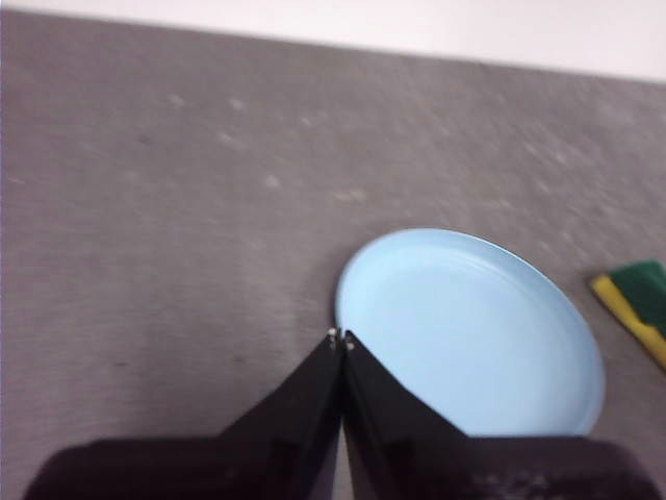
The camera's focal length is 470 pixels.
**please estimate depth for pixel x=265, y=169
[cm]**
The depth is 47.2 cm.

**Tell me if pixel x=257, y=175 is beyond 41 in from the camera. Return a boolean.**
False

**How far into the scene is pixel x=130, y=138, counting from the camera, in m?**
Maybe 0.459 m.

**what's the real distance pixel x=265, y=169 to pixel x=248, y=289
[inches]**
About 6.1 in.

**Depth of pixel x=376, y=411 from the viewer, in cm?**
Looks like 8.6 cm.

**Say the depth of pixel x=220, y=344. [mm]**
I'd say 325 mm.

